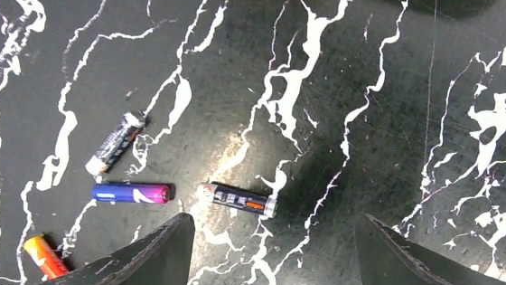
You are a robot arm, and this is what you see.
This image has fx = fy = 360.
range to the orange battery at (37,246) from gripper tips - 0.16 meters.
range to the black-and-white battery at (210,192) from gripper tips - 0.05 meters.
